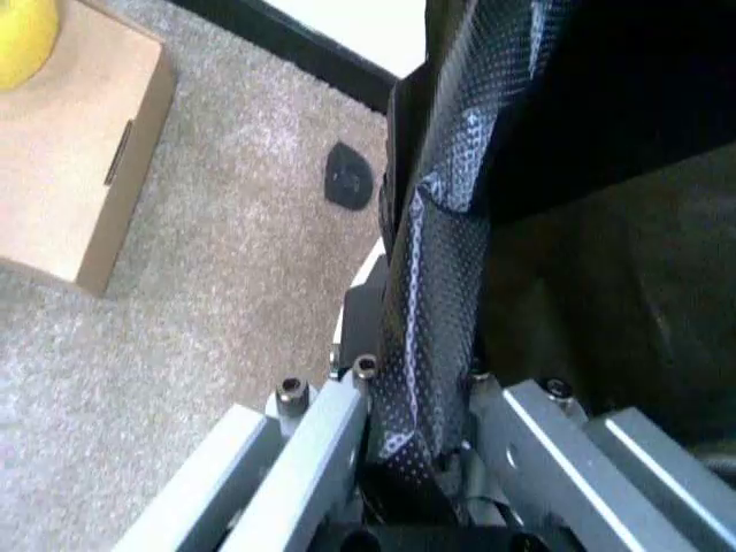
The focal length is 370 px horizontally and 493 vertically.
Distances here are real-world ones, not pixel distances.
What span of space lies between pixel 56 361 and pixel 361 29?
1.241ft

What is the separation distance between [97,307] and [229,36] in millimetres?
264

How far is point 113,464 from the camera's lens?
1.063 feet

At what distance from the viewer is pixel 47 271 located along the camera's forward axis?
285mm

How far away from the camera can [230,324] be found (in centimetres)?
37.7

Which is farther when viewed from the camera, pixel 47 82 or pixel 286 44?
pixel 286 44

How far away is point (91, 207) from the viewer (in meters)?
0.303

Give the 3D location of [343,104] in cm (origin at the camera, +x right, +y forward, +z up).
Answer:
(-3.0, 46.4, 16.5)

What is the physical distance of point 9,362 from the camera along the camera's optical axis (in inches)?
12.27

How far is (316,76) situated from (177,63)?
0.511ft

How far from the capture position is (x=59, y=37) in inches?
12.42

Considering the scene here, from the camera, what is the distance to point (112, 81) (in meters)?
0.324

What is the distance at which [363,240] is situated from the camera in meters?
0.442

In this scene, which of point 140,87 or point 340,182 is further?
point 340,182

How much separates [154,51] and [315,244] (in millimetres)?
207

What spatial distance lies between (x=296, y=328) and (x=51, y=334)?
217 mm

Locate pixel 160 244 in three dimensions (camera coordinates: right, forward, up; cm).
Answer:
(-20.7, 36.9, 2.7)

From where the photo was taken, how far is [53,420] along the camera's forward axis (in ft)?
1.034

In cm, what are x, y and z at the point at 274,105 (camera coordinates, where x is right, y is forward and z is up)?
(-10.9, 43.4, 15.4)

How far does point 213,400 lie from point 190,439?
0.106ft

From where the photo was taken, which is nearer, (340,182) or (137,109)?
(137,109)
